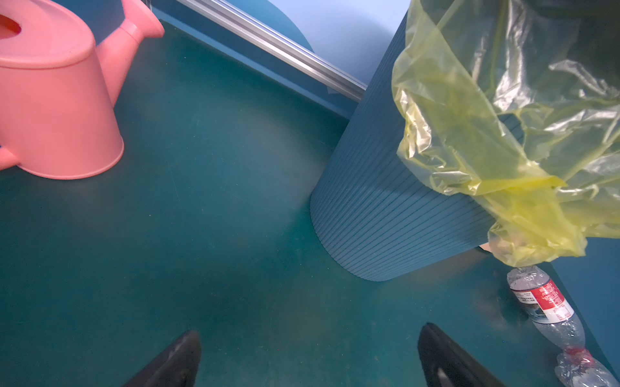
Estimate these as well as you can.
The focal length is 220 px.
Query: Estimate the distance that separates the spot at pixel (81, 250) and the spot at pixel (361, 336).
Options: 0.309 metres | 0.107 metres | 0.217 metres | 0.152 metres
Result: 0.309 metres
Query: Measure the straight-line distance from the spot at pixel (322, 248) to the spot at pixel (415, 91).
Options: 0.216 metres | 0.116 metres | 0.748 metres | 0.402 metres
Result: 0.216 metres
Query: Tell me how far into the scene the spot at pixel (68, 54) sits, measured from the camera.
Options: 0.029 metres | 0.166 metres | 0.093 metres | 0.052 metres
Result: 0.166 metres
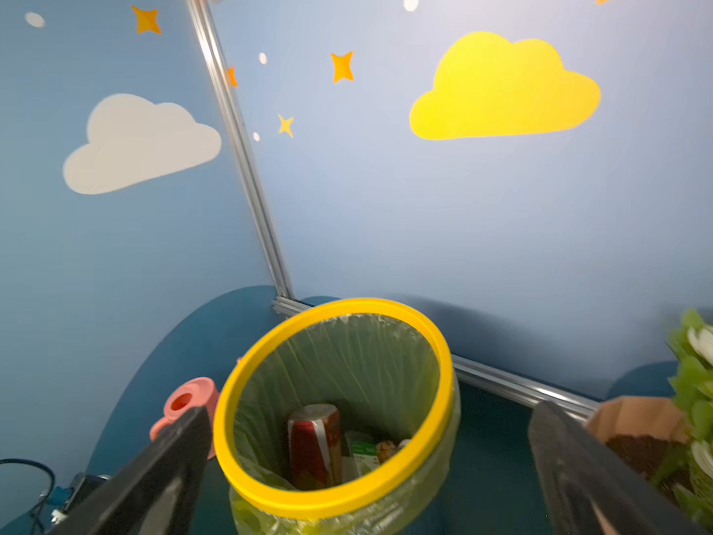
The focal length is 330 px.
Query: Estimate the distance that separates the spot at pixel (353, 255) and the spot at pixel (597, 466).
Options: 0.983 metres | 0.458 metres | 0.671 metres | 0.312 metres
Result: 0.671 metres
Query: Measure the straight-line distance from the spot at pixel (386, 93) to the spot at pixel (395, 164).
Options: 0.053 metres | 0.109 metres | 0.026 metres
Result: 0.109 metres
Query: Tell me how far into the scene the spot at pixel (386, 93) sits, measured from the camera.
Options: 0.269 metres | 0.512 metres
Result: 0.512 metres
